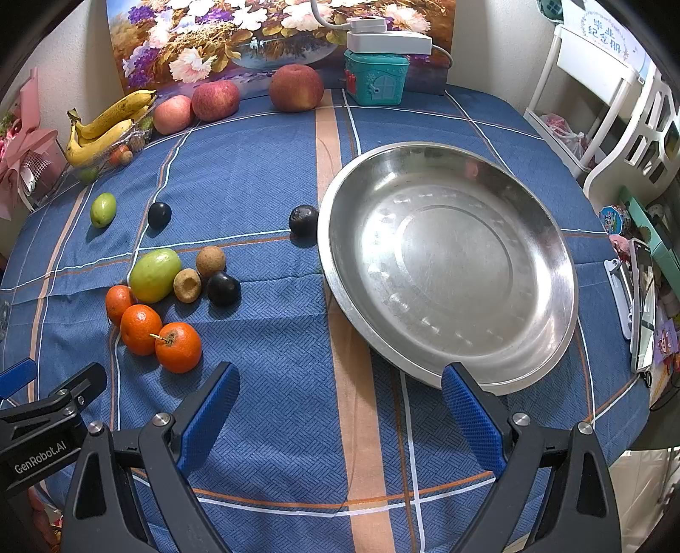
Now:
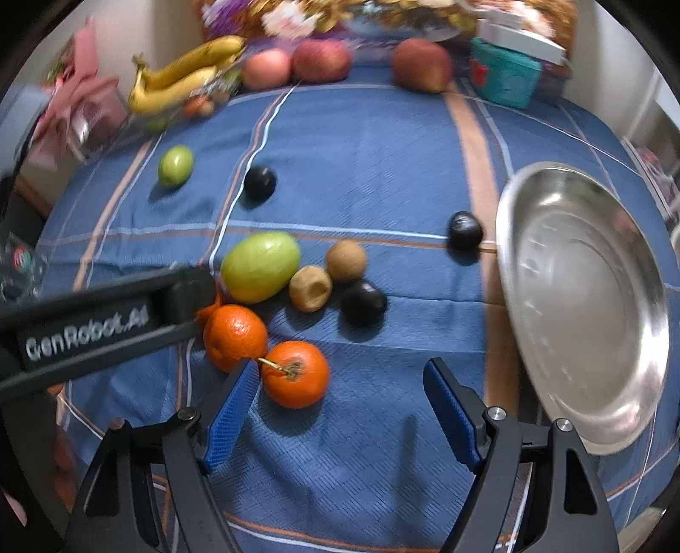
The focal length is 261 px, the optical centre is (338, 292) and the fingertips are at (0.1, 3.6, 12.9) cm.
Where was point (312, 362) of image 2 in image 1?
[184, 332]
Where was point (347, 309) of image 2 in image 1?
[211, 295]
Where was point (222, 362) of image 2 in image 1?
[132, 345]
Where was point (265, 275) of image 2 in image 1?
[154, 278]
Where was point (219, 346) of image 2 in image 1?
[128, 332]
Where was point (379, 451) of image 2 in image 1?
[247, 405]
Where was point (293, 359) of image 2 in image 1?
[170, 331]
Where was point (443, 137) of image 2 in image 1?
[301, 148]
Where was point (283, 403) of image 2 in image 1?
[170, 368]
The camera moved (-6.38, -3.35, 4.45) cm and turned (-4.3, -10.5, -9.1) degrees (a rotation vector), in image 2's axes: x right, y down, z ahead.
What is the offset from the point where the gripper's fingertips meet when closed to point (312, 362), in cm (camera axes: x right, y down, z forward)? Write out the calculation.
Match in image 1: (184, 332)
Lens distortion: too large to triangulate
Depth ≈ 12.3 cm
Right of the camera = (x − centre x) × depth ÷ focal length = (312 − 338) × 12.3 ÷ 261 = -1.2 cm
Down from the camera = (y − centre y) × depth ÷ focal length = (362 − 292) × 12.3 ÷ 261 = 3.3 cm
Offset = (right, down, depth) − fingertips = (-1.2, 3.3, 12.3) − (0.1, 3.6, 12.9) = (-1.3, -0.3, -0.6) cm
Between the fingers? yes
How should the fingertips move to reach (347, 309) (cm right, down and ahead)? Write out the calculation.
Match in image 1: (211, 295)
Lens distortion: too large to triangulate
Depth ≈ 14.6 cm
Right of the camera = (x − centre x) × depth ÷ focal length = (347 − 338) × 14.6 ÷ 261 = 0.5 cm
Down from the camera = (y − centre y) × depth ÷ focal length = (309 − 292) × 14.6 ÷ 261 = 1.0 cm
Offset = (right, down, depth) − fingertips = (0.5, 1.0, 14.6) − (0.1, 3.6, 12.9) = (0.4, -2.6, 1.7) cm
Between the fingers? no
